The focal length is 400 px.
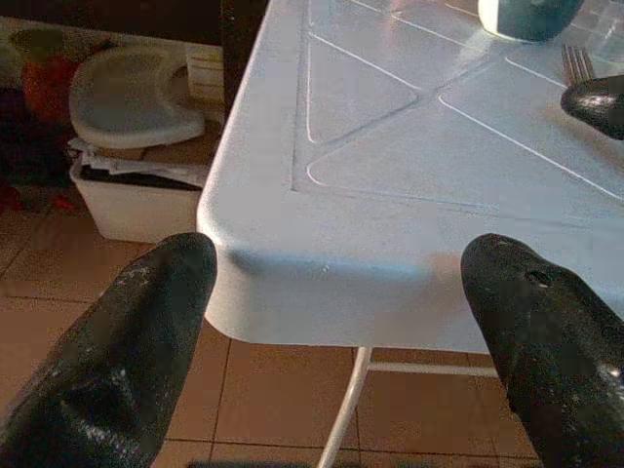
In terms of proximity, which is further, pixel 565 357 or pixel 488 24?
pixel 488 24

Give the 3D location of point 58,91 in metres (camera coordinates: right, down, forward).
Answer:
(-0.625, -0.351, 0.951)

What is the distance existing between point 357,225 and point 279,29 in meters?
0.194

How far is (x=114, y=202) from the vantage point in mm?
903

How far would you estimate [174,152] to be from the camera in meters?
0.896

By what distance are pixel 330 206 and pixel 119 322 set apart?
3.08 inches

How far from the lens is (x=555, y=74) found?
0.900 ft

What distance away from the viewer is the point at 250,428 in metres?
0.757

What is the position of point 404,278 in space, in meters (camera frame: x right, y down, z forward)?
(0.025, 0.012, 0.114)

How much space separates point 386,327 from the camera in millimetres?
133

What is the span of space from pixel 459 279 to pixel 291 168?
6.9 centimetres

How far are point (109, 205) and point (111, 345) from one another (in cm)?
96.4

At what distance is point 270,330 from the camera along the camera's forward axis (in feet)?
0.430

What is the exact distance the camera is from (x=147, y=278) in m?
0.073

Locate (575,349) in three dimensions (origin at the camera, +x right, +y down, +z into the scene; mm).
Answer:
(41, 18, 63)

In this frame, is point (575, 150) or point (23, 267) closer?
point (575, 150)

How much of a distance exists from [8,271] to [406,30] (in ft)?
3.372

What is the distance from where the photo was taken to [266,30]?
0.255 m

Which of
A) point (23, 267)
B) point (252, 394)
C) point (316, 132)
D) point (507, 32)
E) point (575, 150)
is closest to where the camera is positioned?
point (316, 132)

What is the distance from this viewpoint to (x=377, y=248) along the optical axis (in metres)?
0.117

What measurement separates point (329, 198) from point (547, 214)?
3.49 inches

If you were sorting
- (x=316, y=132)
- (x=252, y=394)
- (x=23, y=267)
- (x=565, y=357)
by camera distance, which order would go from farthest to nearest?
(x=23, y=267)
(x=252, y=394)
(x=316, y=132)
(x=565, y=357)

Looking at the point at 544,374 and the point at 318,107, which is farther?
the point at 318,107
